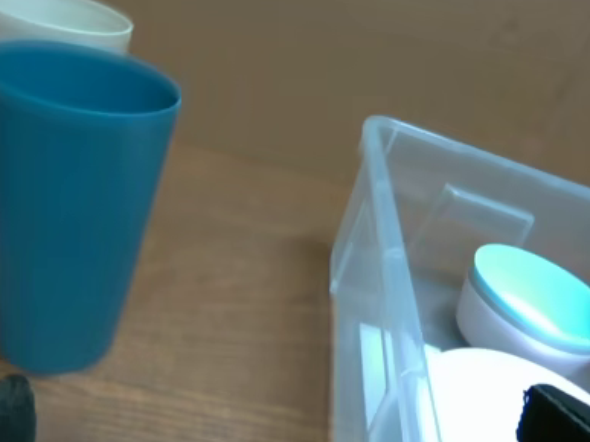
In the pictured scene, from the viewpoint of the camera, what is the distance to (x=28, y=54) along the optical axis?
23.9cm

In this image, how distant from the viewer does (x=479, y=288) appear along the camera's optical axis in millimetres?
406

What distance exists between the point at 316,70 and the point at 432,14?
5.48 inches

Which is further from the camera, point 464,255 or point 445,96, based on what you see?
point 445,96

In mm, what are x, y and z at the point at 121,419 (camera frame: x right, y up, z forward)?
(-96, -110, 268)

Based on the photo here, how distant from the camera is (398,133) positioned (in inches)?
16.39

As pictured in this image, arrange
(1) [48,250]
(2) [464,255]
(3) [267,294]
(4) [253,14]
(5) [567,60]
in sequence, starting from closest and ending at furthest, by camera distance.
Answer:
(1) [48,250], (3) [267,294], (2) [464,255], (4) [253,14], (5) [567,60]

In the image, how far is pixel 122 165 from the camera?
0.211 m

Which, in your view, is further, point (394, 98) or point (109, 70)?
point (394, 98)

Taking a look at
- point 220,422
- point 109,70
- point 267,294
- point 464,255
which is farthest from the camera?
point 464,255

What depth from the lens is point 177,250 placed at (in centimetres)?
41.2

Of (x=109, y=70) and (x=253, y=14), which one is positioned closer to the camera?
(x=109, y=70)

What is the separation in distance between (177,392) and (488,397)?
209 millimetres

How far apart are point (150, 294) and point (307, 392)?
5.19 inches

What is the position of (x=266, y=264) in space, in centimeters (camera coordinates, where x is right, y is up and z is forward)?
(-2.6, -3.8, 43.8)

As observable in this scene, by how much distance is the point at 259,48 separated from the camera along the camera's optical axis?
0.556m

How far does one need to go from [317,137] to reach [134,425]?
0.425m

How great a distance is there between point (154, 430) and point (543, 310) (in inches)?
12.16

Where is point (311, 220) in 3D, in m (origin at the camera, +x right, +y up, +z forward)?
(0.017, 0.001, 0.534)

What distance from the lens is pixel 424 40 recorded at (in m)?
0.561

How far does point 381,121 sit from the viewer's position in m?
0.423

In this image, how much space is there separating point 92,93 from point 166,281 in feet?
0.523

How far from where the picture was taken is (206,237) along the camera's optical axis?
444mm
